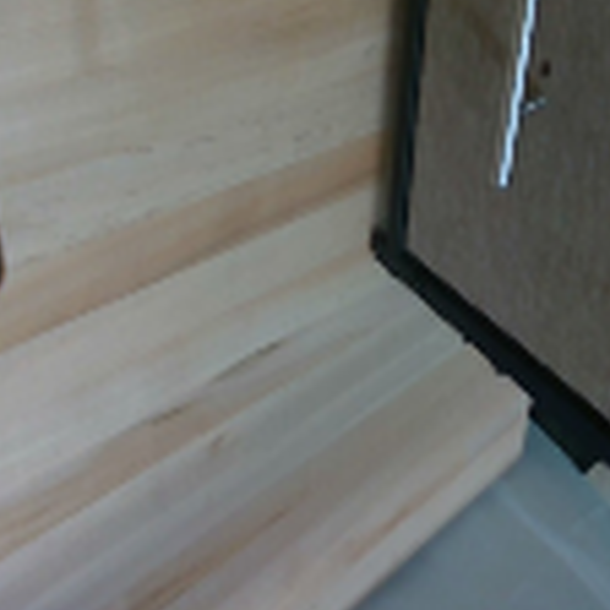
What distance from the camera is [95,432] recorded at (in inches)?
17.82

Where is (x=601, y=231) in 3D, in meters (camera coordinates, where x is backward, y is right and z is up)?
(-0.417, 0.185, 0.034)

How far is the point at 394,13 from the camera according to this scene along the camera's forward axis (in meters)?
0.501

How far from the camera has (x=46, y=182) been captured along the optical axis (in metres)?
0.382

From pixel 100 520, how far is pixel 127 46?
24.3cm

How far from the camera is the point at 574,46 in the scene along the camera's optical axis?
16.11 inches

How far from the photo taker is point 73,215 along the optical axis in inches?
15.66

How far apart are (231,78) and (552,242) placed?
8.92 inches

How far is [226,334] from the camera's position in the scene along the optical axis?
497 mm

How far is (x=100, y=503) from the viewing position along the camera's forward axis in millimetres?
472

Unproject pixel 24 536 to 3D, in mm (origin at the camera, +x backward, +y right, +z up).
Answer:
(-441, -179, -111)

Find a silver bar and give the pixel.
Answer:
[525,57]

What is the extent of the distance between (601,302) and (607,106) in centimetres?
9.2

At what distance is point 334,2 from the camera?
1.529 feet

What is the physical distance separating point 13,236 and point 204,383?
6.43 inches
